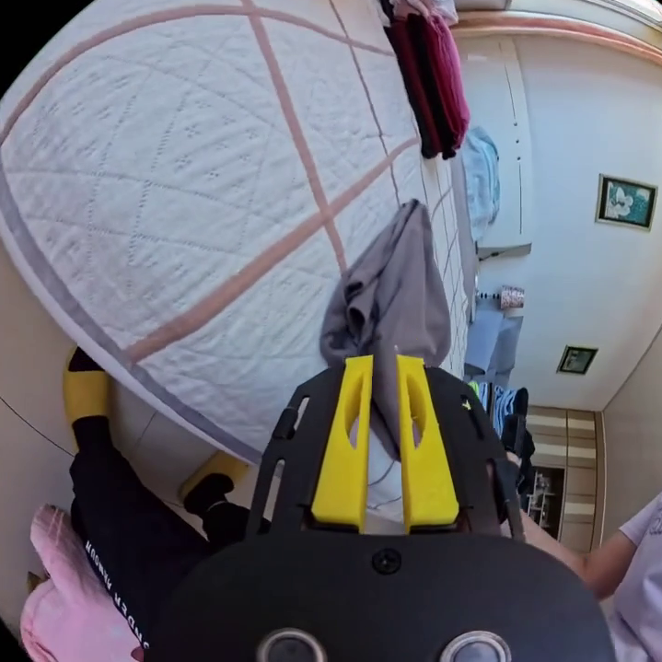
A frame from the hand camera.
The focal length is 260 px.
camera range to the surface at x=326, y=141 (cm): 22.3
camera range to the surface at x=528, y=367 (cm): 274.3
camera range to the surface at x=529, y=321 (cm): 231.6
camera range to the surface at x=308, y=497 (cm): 6.2
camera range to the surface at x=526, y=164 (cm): 137.4
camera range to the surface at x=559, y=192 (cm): 137.9
